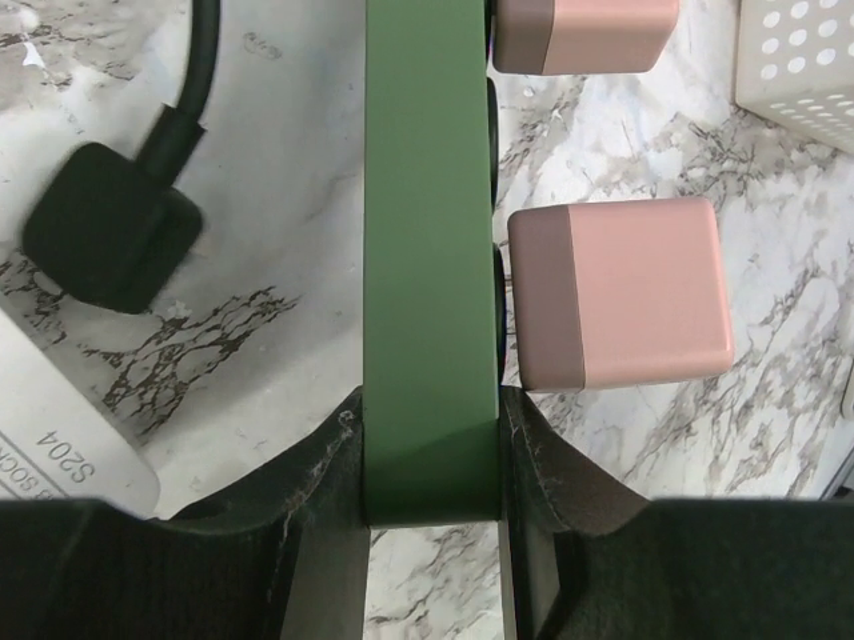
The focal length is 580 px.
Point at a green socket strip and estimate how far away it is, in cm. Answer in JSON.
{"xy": [430, 386], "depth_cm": 12.0}
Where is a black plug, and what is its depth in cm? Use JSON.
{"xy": [112, 227], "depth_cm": 14.7}
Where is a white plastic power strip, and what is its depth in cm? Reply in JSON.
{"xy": [6, 436], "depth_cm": 12.8}
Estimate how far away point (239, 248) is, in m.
0.187
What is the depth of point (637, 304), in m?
0.122
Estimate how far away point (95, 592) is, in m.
0.038
